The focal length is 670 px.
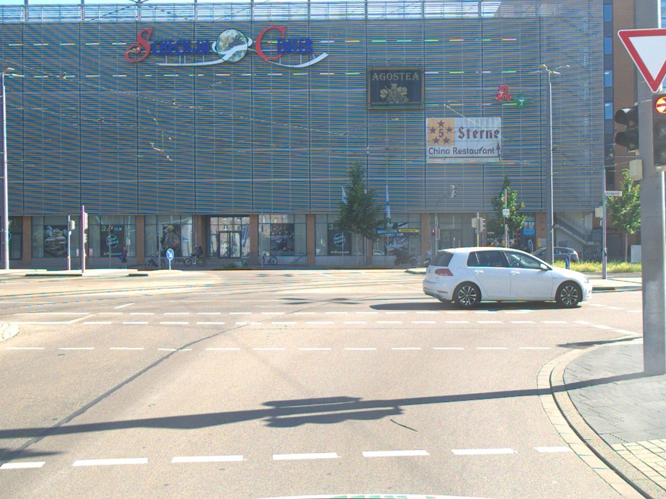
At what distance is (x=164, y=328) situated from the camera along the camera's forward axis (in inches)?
476

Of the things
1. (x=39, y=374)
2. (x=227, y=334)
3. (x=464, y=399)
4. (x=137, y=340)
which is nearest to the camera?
(x=464, y=399)

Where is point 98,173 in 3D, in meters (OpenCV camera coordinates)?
(-22.01, -6.79, 63.62)

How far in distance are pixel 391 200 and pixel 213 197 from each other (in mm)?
16570

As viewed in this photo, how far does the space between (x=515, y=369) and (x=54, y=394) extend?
5.46 meters

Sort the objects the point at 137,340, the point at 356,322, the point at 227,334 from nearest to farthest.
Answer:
the point at 137,340, the point at 227,334, the point at 356,322

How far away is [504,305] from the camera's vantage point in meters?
16.7

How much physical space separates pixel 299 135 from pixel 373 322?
51.1 m

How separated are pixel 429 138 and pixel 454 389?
5638cm

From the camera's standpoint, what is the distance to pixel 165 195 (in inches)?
2491

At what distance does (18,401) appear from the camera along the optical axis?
6.51 m

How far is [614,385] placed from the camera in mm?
7434

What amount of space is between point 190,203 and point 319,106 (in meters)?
14.8

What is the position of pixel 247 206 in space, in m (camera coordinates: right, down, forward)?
(-7.93, -3.81, 62.89)

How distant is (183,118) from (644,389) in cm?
5993

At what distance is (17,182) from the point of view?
6366 centimetres

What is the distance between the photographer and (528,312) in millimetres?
15290

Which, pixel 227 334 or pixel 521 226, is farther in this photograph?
pixel 521 226

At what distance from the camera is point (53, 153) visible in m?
63.4

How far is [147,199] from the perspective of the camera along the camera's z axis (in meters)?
63.5

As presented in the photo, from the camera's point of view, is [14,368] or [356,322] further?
[356,322]

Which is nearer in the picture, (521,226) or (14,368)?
(14,368)

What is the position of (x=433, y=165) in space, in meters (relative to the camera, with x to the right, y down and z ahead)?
(9.35, -7.47, 62.17)
